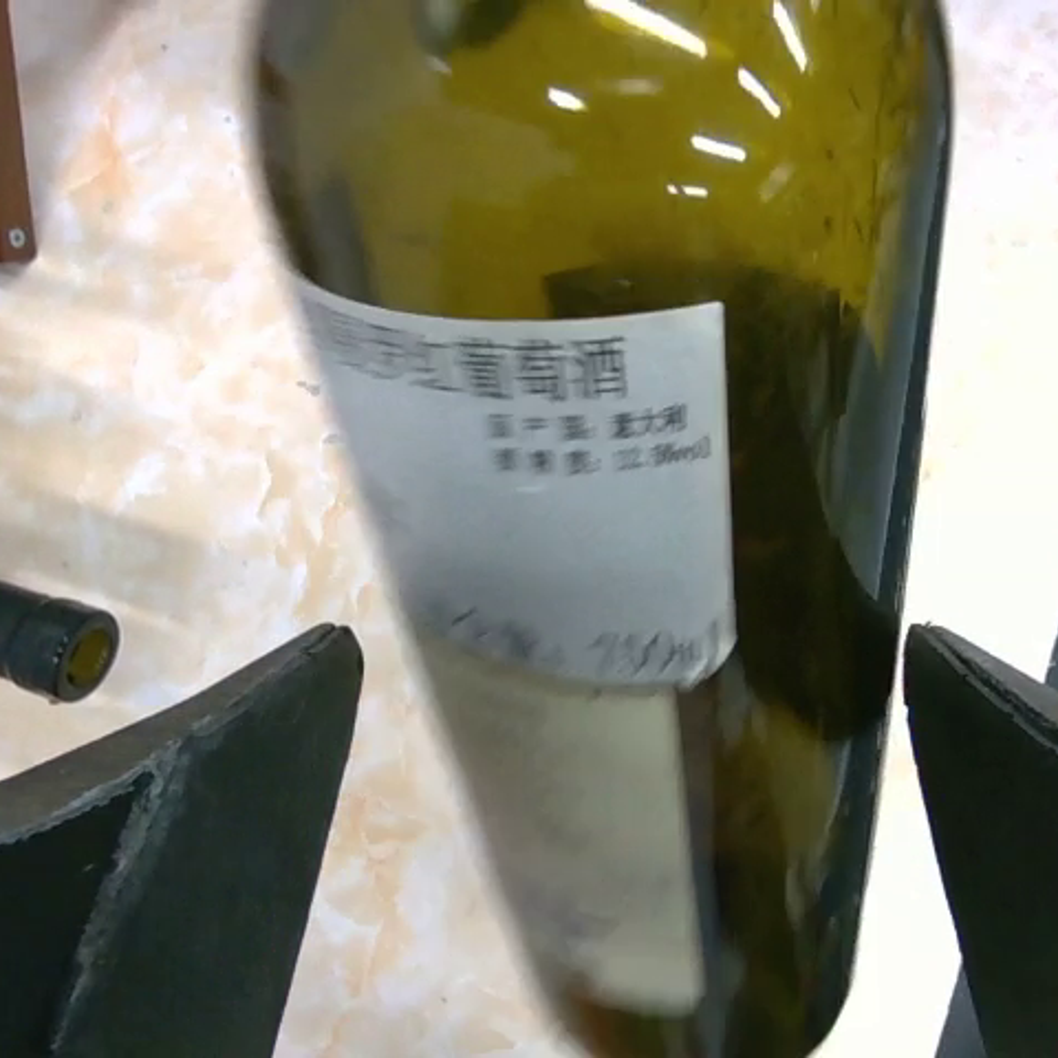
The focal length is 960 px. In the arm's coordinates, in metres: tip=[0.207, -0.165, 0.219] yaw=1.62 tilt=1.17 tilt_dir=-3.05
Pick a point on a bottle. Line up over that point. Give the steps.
Bottle: at (607, 188)
Where the gripper would land: (626, 652)
Error right in the image ≈ 0.006 m
Error up in the image ≈ 0.024 m
Image right, in the arm's axes = (cos(yaw), sin(yaw)) = (cos(1.62), sin(1.62)) = (-0.049, 0.999)
Image up, in the arm's axes = (-sin(yaw), cos(yaw)) = (-0.999, -0.049)
Move = error right × image right + error up × image up = 0.006 × (-0.049, 0.999) + 0.024 × (-0.999, -0.049) = (-0.024, 0.005) m
Target = tip + move = (0.207, -0.165) + (-0.024, 0.005) = (0.183, -0.160) m
Distance to move = √((-0.024)² + 0.005²) = 0.025 m
Lined up before the move (within 0.02 m)? 0.025 ≥ 0.02, so no
